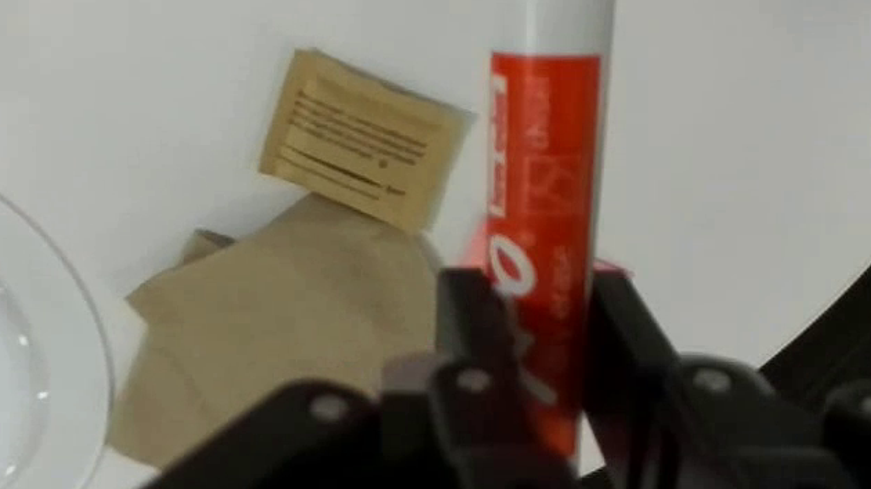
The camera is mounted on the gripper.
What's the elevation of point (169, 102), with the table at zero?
0.0 cm

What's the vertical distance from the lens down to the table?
35.0 cm

